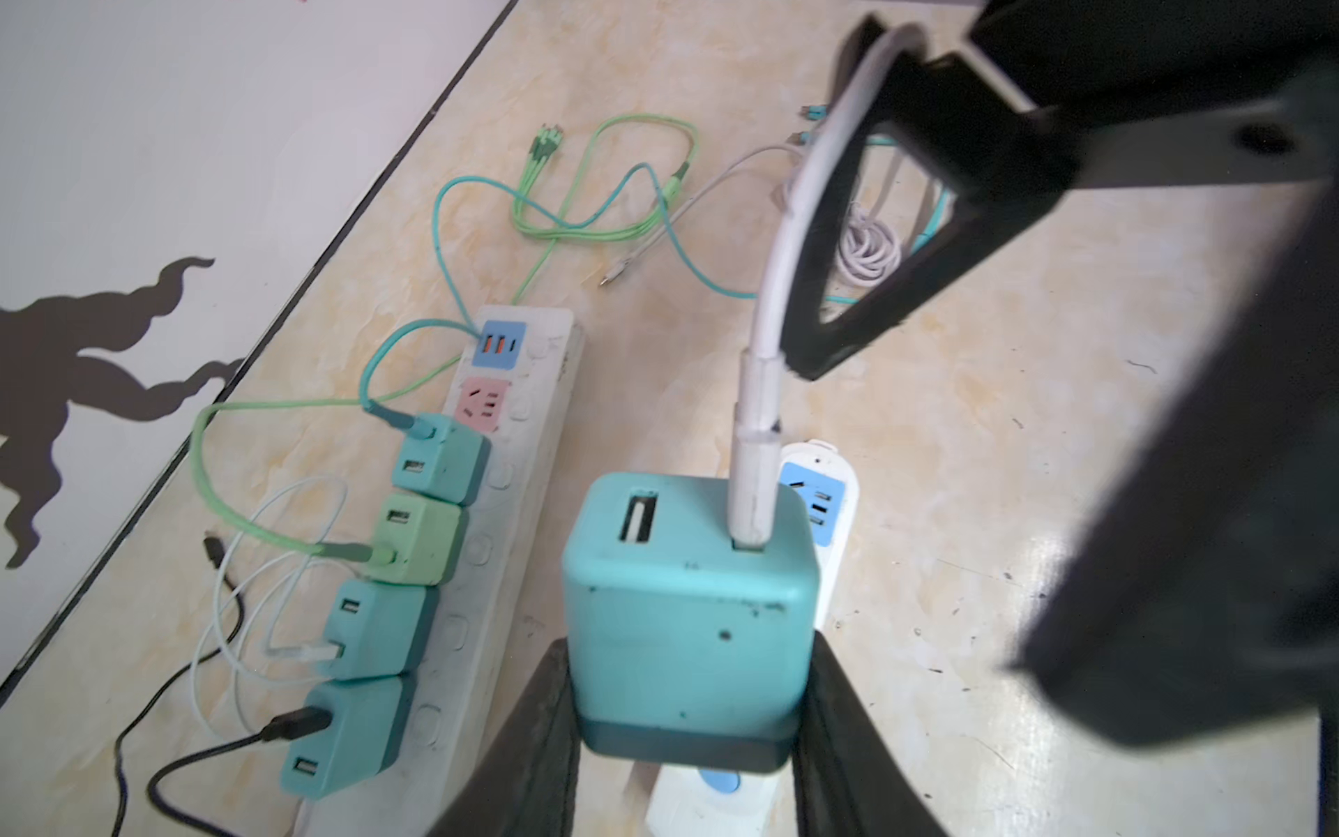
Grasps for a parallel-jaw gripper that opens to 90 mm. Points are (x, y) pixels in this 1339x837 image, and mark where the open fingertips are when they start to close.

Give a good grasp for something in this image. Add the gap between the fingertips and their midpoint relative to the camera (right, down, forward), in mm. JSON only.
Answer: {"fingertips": [[245, 543], [280, 486]], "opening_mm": 27, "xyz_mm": [-202, 53, 227]}

